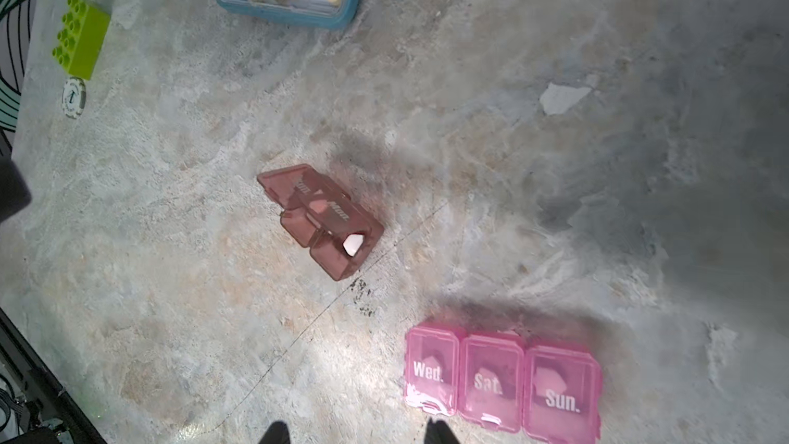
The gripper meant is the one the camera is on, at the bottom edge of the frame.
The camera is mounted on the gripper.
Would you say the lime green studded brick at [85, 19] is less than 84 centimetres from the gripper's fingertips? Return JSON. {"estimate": true}
